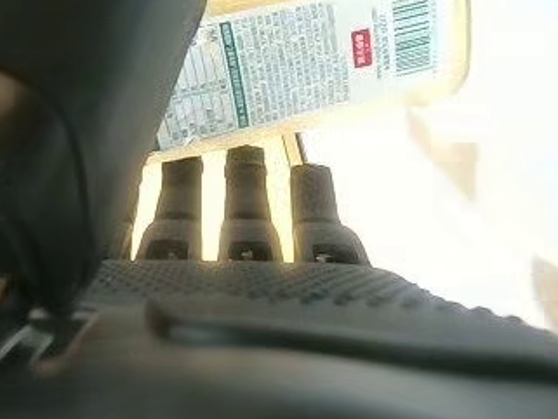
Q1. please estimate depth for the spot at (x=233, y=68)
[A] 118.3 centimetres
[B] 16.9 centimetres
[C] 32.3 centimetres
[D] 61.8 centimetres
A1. [B] 16.9 centimetres

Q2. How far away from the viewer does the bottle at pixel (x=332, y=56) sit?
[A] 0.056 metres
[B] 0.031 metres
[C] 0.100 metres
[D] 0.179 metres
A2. [D] 0.179 metres

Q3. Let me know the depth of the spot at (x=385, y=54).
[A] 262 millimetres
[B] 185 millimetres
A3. [B] 185 millimetres

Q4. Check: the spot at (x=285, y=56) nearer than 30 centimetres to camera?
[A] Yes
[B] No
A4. [A] Yes

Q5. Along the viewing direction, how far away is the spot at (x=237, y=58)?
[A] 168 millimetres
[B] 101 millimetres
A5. [A] 168 millimetres

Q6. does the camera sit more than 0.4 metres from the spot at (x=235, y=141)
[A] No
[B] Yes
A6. [A] No

